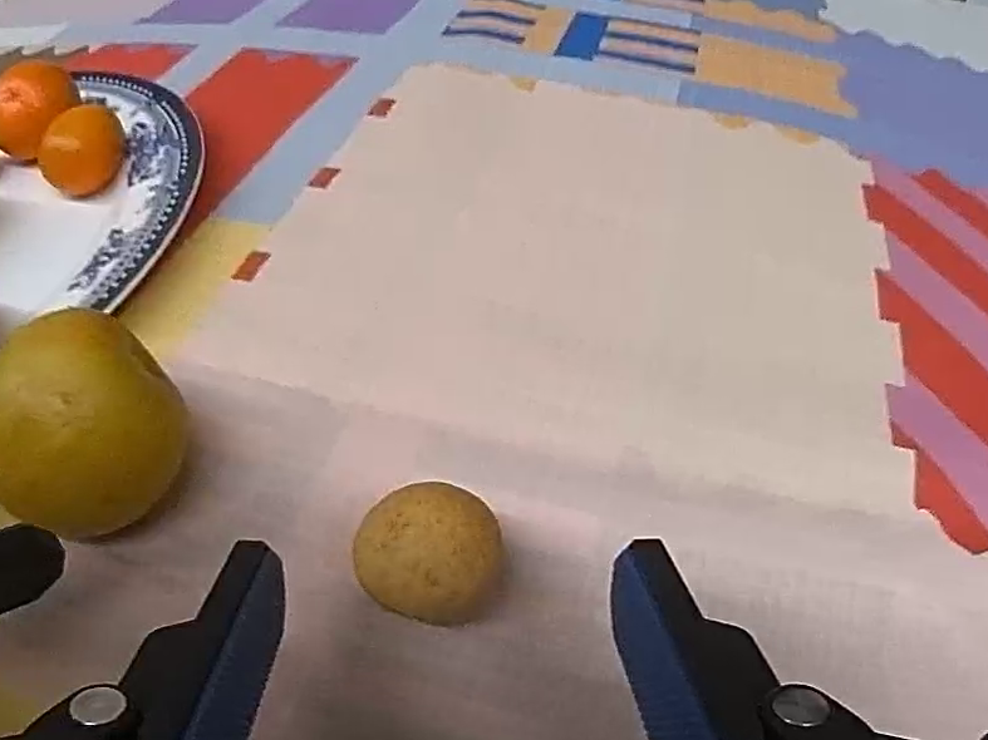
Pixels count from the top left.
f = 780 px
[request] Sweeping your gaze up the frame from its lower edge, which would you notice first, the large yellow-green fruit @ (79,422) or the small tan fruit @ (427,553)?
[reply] the small tan fruit
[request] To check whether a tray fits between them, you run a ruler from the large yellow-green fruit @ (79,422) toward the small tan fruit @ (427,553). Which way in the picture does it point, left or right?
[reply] right
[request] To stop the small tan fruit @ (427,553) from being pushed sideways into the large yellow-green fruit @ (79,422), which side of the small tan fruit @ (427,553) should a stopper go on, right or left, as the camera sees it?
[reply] left
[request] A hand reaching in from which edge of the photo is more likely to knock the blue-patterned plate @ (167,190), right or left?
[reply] left
